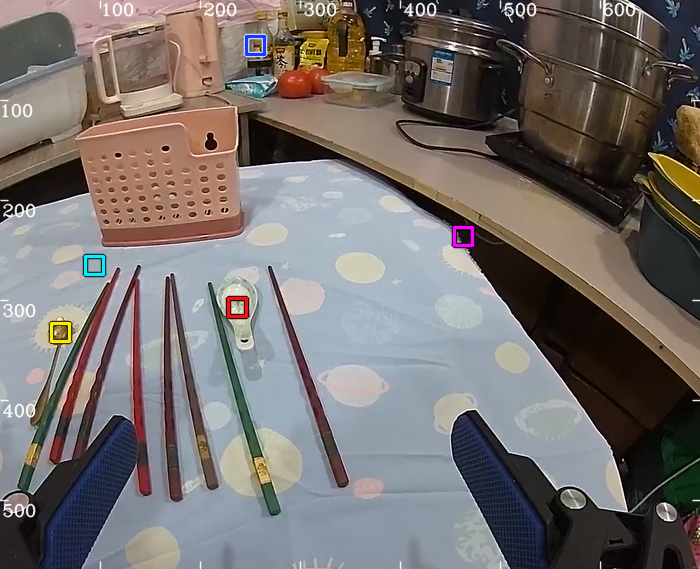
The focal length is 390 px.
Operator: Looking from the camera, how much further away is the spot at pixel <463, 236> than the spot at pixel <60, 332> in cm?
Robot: 26.1 centimetres
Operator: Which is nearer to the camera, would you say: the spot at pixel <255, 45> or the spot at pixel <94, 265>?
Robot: the spot at pixel <94, 265>
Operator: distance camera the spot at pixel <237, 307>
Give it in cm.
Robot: 34.6 centimetres
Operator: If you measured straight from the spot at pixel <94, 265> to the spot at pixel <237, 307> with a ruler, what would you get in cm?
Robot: 20.5 centimetres
